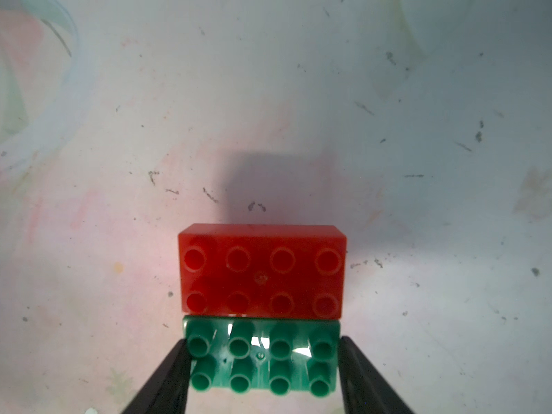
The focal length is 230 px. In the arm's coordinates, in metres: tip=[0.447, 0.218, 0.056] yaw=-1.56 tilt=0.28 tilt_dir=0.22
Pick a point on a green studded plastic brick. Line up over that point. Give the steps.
Green studded plastic brick: pixel (260, 355)
Spot straight below the gripper: (259, 347)
Offset right in the image ≈ 0.001 m
Offset up in the image ≈ -0.001 m
Image right, in the arm's axes = (cos(yaw), sin(yaw)) = (cos(-1.56), sin(-1.56)) = (0.011, -1.000)
Image up, in the arm's axes = (-sin(yaw), cos(yaw)) = (1.000, 0.011)
Move = offset right × image right + offset up × image up = 0.001 × (0.011, -1.000) + (-0.001) × (1.000, 0.011) = (-0.001, -0.001) m
Goal = tip + move = (0.447, 0.218) + (-0.001, -0.001) = (0.446, 0.217) m
Length of the move = √((-0.001)² + (-0.001)²) = 0.001 m
Lined up before moving (within 0.02 m)? 0.001 < 0.02, so yes
